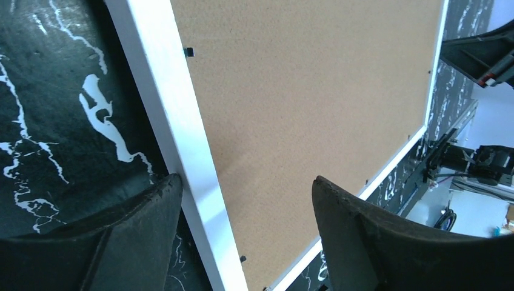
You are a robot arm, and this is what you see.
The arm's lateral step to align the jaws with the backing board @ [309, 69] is 0.052 metres to the right.
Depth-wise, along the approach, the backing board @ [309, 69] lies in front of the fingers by 0.118 metres.
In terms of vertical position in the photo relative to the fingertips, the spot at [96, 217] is further down.
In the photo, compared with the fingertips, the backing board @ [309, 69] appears higher.
